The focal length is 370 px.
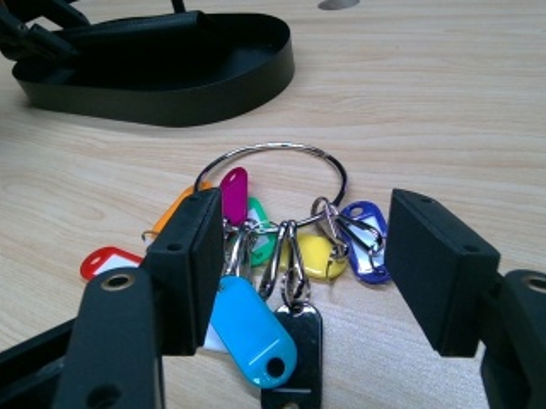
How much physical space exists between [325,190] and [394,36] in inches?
8.61

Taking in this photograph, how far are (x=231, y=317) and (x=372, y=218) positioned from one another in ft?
0.266

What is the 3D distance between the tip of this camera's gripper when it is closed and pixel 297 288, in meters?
0.050

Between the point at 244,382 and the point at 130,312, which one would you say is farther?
the point at 244,382

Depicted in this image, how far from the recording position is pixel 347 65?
1.038ft

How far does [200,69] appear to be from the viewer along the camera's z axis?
35.4 centimetres

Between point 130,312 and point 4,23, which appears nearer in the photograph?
point 130,312

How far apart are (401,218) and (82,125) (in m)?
0.303

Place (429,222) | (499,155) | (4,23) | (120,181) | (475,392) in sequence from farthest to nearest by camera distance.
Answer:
(4,23) → (120,181) → (499,155) → (475,392) → (429,222)

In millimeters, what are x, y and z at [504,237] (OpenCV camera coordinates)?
(104, 15, 166)

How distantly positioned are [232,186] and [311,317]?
0.086 meters

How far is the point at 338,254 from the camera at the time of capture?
15.9 cm

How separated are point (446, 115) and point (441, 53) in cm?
9.5

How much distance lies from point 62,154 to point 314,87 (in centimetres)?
20.3

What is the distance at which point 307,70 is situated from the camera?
0.321 meters

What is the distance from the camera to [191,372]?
0.472ft

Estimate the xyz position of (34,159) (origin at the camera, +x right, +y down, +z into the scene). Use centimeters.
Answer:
(-18.3, -3.5, 28.5)

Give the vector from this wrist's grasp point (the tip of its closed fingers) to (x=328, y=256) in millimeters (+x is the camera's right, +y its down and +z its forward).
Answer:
(15, 17, 53)

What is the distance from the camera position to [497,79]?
263mm

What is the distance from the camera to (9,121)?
13.60 inches

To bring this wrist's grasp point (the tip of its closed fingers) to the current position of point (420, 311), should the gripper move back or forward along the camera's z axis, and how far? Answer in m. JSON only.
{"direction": "back", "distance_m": 0.027}

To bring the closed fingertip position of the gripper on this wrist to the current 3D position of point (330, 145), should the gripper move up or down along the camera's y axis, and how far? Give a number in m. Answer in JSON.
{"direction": "up", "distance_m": 0.044}

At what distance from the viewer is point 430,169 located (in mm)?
206

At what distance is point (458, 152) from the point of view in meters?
0.213

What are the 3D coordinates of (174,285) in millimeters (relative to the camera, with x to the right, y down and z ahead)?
(-19, 16, 73)

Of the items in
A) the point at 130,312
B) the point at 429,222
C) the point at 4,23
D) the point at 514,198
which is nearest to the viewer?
the point at 130,312

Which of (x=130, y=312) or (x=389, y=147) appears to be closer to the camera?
(x=130, y=312)
